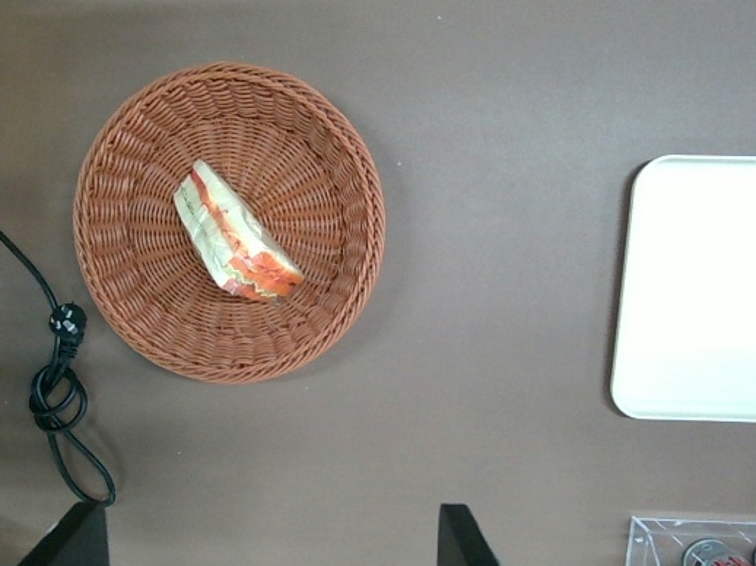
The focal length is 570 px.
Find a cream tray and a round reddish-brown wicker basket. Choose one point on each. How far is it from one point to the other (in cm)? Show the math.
Cream tray: at (710, 288), depth: about 56.9 cm
Round reddish-brown wicker basket: at (139, 309), depth: about 56.6 cm
Difference in the image plane: about 57.6 cm
Depth difference = 56.9 - 56.6 = 0.3 cm
Distance = sqrt(difference in the image plane^2 + depth difference^2) = sqrt(57.6^2 + 0.3^2) = 57.6 cm
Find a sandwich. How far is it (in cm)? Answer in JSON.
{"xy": [237, 237], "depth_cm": 46.5}
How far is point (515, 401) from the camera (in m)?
0.59
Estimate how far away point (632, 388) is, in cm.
58.6
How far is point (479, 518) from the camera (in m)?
0.62
